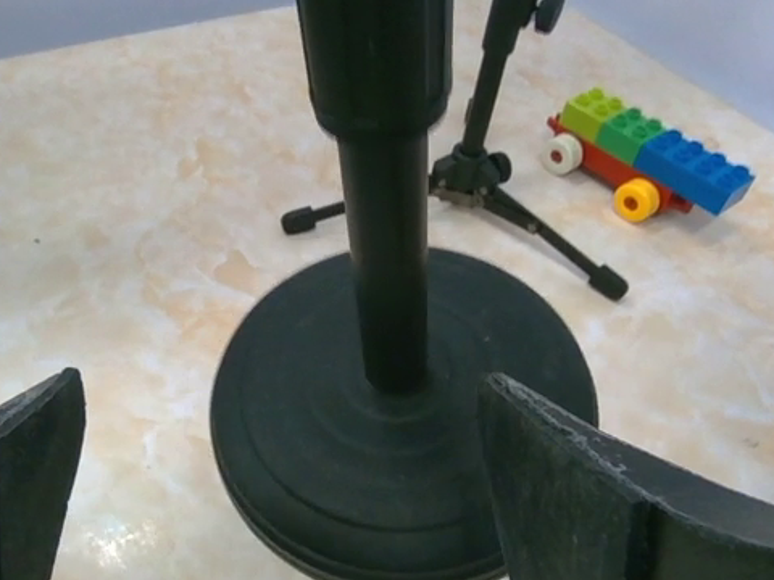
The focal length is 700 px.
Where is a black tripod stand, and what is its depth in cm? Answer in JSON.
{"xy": [471, 173], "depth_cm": 45.2}
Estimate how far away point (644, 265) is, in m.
0.451
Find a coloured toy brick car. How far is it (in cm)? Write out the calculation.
Pixel: (661, 173)
Edge pixels: (550, 119), (721, 212)
Apparent size = sqrt((721 - 550)^2 + (212 - 119)^2) = 195 px
Physical size ≈ 13.6 cm
Distance = focal length * physical size / apparent size = 700 * 13.6 / 195 = 48.8 cm
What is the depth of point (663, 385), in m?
0.383
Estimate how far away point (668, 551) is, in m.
0.075
